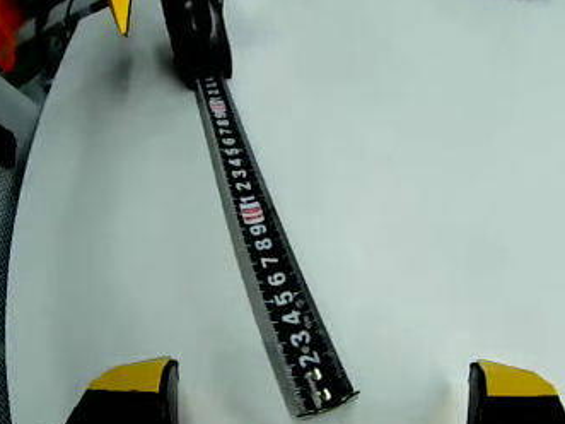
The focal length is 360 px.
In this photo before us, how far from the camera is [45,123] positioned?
0.932ft

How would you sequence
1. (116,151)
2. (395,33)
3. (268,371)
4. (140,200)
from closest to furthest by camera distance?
(268,371)
(140,200)
(116,151)
(395,33)

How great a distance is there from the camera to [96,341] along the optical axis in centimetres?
16.3

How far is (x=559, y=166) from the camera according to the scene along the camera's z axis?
177 mm

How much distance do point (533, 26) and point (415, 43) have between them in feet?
0.502

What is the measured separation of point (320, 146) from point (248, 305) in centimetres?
10.3

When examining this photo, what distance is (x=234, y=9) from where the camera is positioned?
341 millimetres

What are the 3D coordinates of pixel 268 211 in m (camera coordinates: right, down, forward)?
(-0.007, 0.000, 0.188)

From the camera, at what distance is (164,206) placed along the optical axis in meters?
0.205

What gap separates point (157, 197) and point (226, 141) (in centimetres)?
5.4

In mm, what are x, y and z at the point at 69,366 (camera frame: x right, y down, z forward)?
(-114, 82, 156)

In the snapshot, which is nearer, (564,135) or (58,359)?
(58,359)

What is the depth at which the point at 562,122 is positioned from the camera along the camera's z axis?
19.6 cm

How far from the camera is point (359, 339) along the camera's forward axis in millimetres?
148

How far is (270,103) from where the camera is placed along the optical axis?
24.1cm

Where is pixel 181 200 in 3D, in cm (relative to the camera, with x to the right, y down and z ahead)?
(-5.9, -0.6, 20.5)

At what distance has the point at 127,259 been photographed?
0.188m

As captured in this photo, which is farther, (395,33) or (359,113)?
(395,33)

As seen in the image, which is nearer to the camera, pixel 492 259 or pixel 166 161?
pixel 492 259

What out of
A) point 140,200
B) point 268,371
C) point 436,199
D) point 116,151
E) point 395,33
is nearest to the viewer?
point 268,371

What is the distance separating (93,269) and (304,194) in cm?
12.9

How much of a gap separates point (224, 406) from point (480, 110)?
0.756 feet

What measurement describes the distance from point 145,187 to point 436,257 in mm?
171
